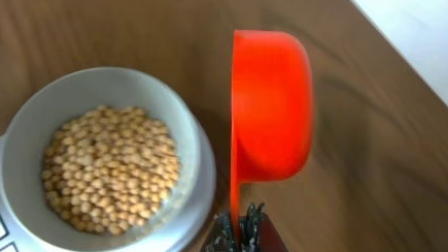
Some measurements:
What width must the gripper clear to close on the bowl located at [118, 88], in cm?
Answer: 12.0 centimetres
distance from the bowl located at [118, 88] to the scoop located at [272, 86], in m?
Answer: 0.171 metres
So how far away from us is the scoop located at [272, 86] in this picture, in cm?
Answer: 9.9 centimetres
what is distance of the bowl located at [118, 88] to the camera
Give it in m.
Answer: 0.242 metres
